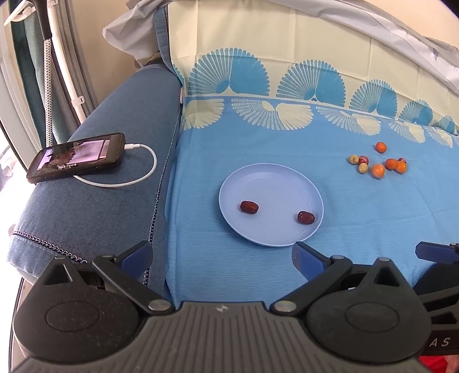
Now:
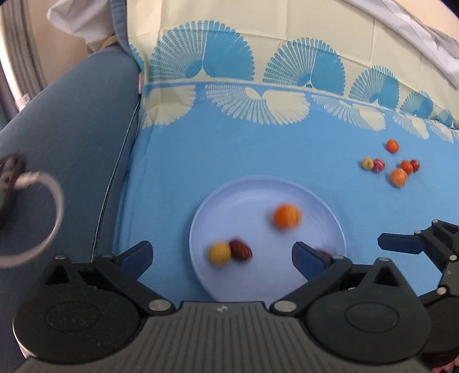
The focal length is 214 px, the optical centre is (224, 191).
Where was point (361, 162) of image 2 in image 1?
[348, 158]
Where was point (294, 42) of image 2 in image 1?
[301, 63]
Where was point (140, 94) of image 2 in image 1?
[181, 103]
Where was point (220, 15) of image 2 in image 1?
[242, 43]
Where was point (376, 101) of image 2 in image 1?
[375, 110]
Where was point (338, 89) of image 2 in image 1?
[340, 101]
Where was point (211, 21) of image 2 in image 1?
[235, 49]
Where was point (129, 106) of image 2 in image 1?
[175, 112]
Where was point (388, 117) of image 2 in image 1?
[384, 124]
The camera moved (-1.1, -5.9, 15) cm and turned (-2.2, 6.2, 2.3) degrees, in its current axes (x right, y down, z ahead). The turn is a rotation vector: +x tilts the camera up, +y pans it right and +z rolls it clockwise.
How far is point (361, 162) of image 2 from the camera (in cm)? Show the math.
Match in image 1: (348, 158)
Lens distortion: too large to triangulate
Depth by eye ≈ 38.2 cm
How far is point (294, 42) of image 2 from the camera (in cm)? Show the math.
Match in image 1: (301, 63)
Lens distortion: too large to triangulate
Depth by eye ≈ 44.1 cm
